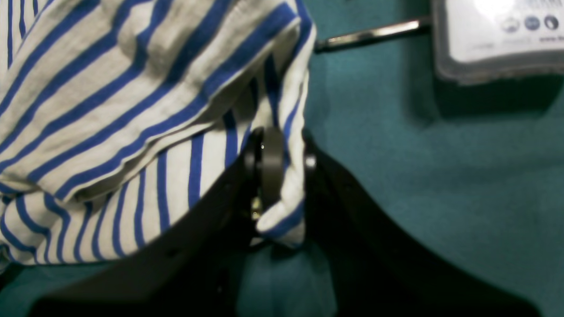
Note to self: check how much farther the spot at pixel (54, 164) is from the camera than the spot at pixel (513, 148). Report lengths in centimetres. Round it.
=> 5 cm
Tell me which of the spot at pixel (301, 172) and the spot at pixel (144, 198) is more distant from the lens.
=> the spot at pixel (144, 198)
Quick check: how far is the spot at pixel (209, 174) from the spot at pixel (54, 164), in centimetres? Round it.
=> 9 cm
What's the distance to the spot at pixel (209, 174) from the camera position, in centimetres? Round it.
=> 12 cm
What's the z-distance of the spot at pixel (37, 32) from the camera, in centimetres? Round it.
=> 13 cm
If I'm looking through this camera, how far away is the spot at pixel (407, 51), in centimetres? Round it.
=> 10 cm
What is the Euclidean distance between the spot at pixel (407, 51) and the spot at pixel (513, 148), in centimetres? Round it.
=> 5 cm
